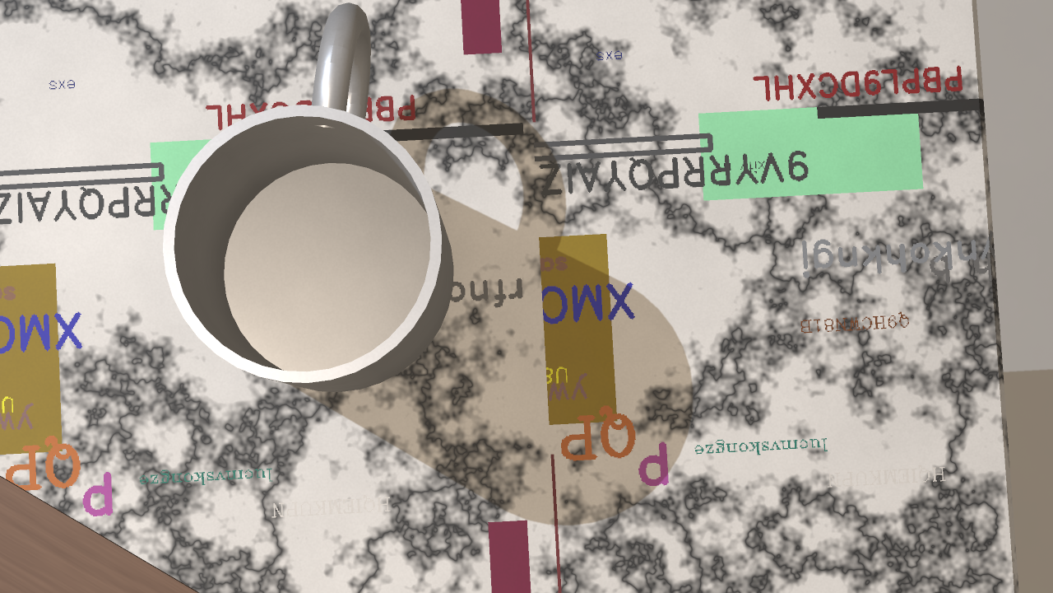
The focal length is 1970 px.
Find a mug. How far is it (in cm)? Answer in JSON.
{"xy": [311, 235], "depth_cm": 61.4}
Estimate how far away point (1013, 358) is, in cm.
152.8
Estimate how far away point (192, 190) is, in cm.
53.4
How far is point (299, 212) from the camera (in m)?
0.614
